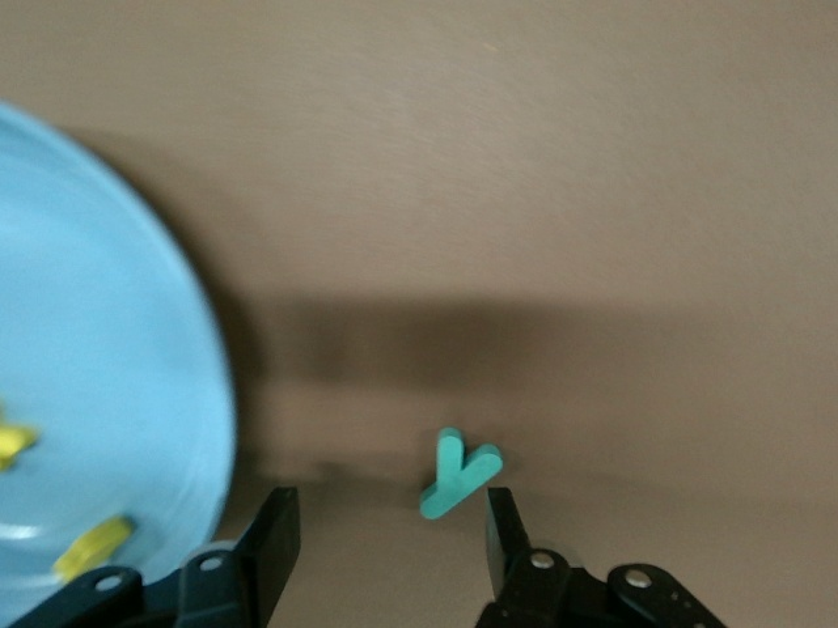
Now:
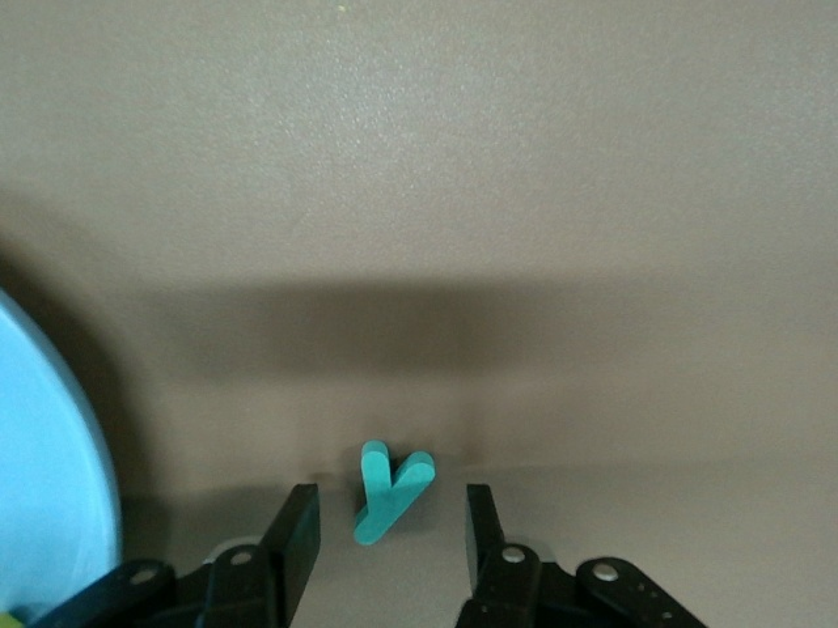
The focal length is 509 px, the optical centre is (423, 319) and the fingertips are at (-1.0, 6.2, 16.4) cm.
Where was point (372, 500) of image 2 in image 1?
[442, 480]
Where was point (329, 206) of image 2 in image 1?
[445, 215]
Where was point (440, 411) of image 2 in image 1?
[511, 411]
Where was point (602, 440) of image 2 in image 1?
[652, 460]
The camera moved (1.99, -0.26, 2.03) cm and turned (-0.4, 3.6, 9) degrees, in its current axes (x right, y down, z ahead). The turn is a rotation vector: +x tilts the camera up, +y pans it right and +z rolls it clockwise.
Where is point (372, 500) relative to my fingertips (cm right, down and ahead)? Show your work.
Match in image 1: (442, 480)
Lens distortion: small
With the camera's turn undone = (442, 480) rotated by (0.4, -3.6, -9) degrees = (435, 473)
Disparity in x = 435 - 372 = 63 px
Pixels from centre = 435 - 423 = 12 px
Depth = (focal length * move right - pixels from centre * move ahead) / disparity = (509 * 1.99 - 12 * 2.03) / 63 = (1012.91 - 24.36) / 63 = 988.55 / 63 = 15.7 cm
Right of the camera = (x - centre x) * depth / focal length = (372 - 423) * 15.7 / 509 = -1.6 cm
Down from the camera = (y - centre y) * depth / focal length = (500 - 319) * 15.7 / 509 = 5.6 cm
Offset = (right, down, depth) - fingertips = (-1.6, 5.6, 15.7) - (-1.0, 6.2, 16.4) = (-0.6, -0.6, -0.7) cm
Would closing now pinch that exact spot? yes
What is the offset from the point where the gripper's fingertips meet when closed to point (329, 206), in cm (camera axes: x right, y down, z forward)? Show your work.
Match in image 1: (445, 215)
Lens distortion: small
With the camera's turn undone = (445, 215) rotated by (0.4, -3.6, -9) degrees = (396, 212)
Disparity in x = 396 - 329 = 67 px
Pixels from centre = 396 - 423 = -27 px
Depth = (focal length * move right - pixels from centre * move ahead) / disparity = (509 * 1.99 - (-27) * 2.03) / 67 = (1012.91 - (-54.81)) / 67 = 1067.72 / 67 = 15.9 cm
Right of the camera = (x - centre x) * depth / focal length = (329 - 423) * 15.9 / 509 = -2.9 cm
Down from the camera = (y - centre y) * depth / focal length = (206 - 319) * 15.9 / 509 = -3.5 cm
Offset = (right, down, depth) - fingertips = (-2.9, -3.5, 15.9) - (-1.0, 6.2, 16.4) = (-1.9, -9.7, -0.5) cm
Would closing now pinch that exact spot? no
